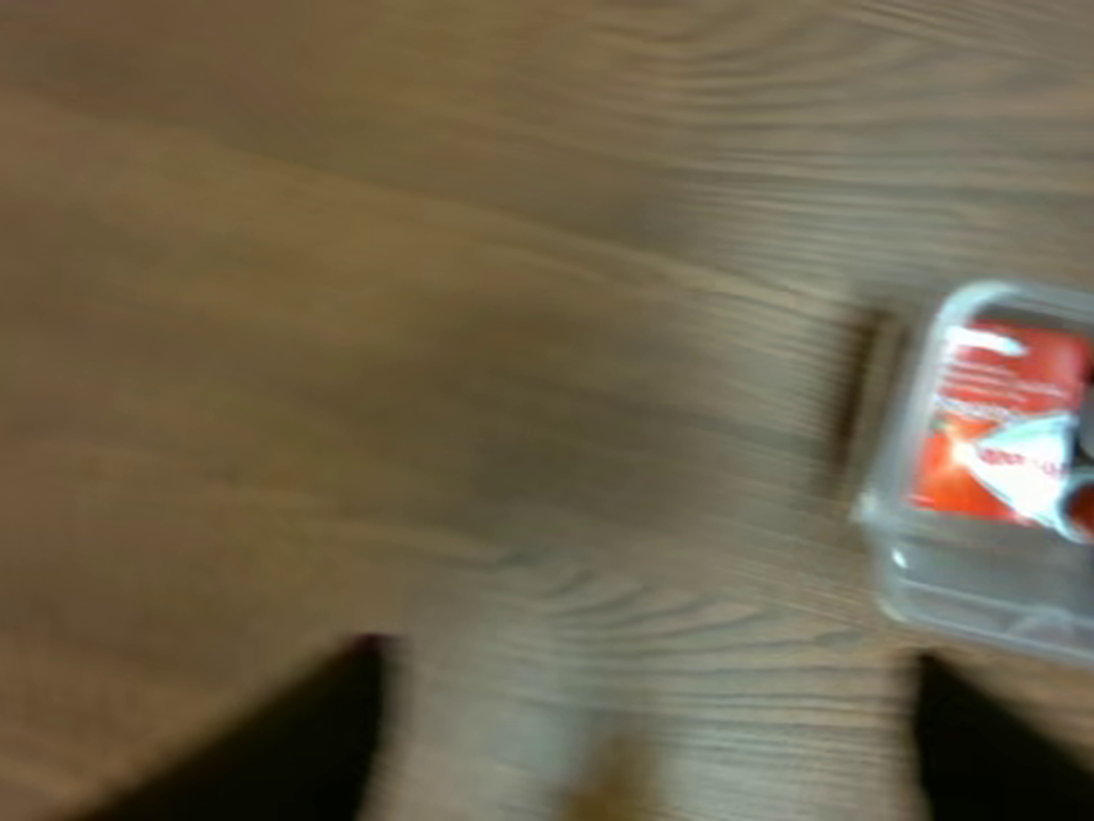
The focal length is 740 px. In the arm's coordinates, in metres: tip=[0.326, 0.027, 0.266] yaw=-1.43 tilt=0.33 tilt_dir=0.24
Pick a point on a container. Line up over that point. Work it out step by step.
Container: pixel (1076, 616)
Going straight down, the gripper lands at: (664, 411)
Offset right in the picture ≈ 0.211 m
Offset up in the picture ≈ -0.103 m
Picture right, in the arm's axes = (cos(yaw), sin(yaw)) = (cos(-1.43), sin(-1.43)) = (0.140, -0.990)
Picture up, in the arm's axes = (-sin(yaw), cos(yaw)) = (0.990, 0.140)
Move = offset right × picture right + offset up × picture up = 0.211 × (0.140, -0.990) + (-0.103) × (0.990, 0.140) = (-0.072, -0.223) m
Target = tip + move = (0.326, 0.027) + (-0.072, -0.223) = (0.254, -0.196) m
Length of the move = √((-0.072)² + (-0.223)²) = 0.234 m
Already lined up (within 0.02 m)? 0.234 ≥ 0.02, so no
